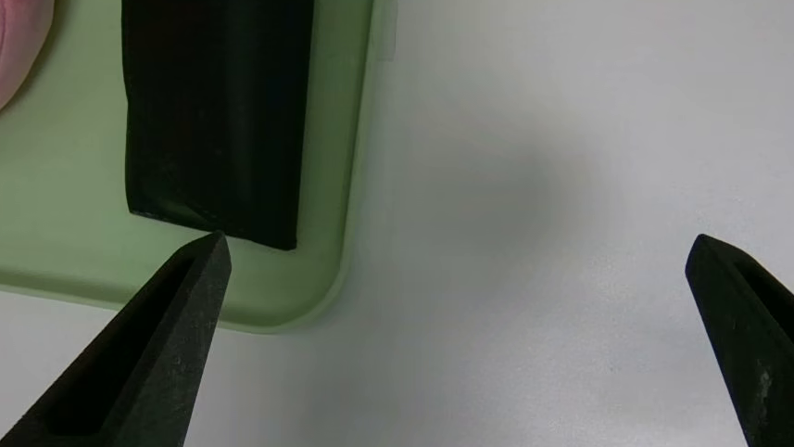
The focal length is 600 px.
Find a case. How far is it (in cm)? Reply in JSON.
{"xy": [214, 83], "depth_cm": 20.1}
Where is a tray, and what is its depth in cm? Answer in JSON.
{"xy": [85, 241], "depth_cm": 25.1}
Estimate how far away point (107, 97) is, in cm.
24.5
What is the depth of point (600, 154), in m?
0.22
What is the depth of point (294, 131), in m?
0.22
